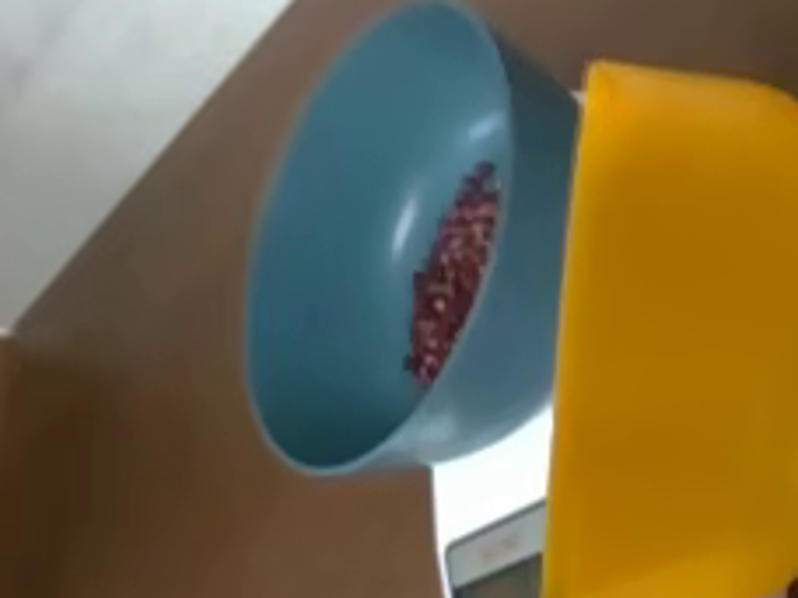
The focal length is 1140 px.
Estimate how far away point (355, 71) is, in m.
0.434
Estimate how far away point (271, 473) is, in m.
0.620
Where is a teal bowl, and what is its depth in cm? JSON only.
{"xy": [435, 106], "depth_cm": 44.2}
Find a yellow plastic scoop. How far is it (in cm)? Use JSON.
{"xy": [708, 421], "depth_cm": 10.1}
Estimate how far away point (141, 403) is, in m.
0.792
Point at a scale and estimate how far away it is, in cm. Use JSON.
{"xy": [491, 512], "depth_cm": 42.9}
